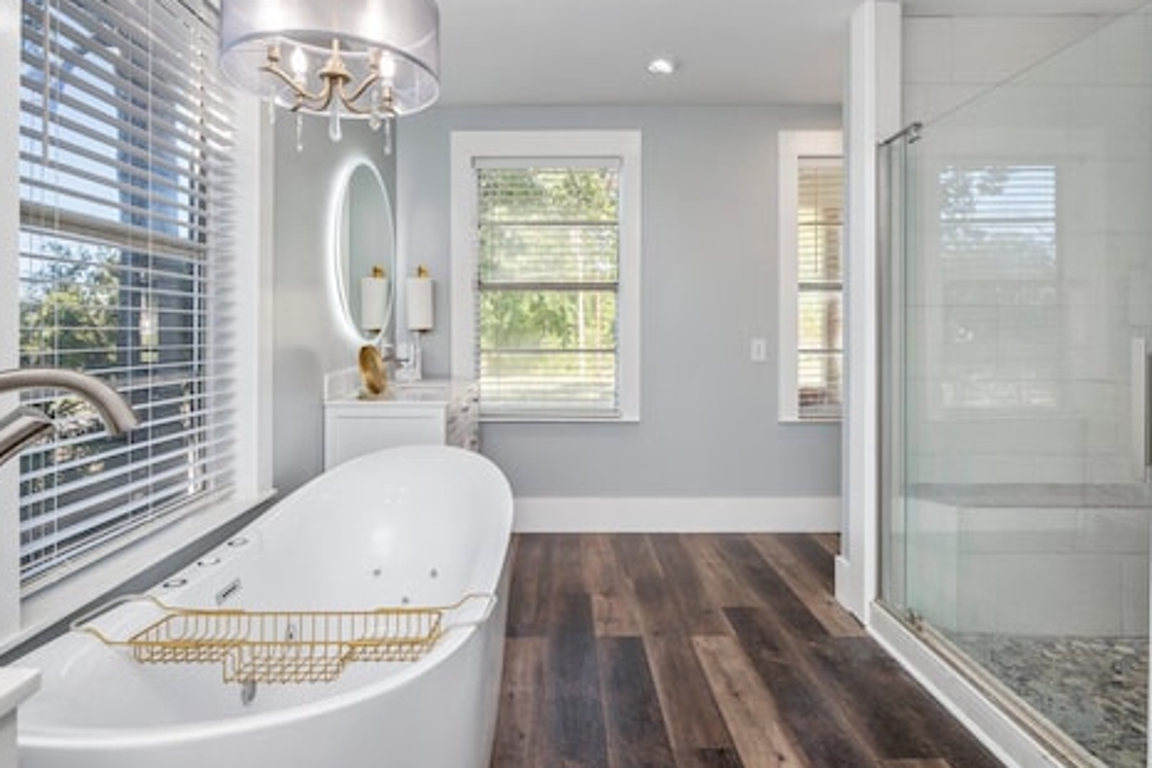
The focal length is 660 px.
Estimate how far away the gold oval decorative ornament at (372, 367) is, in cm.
270.9
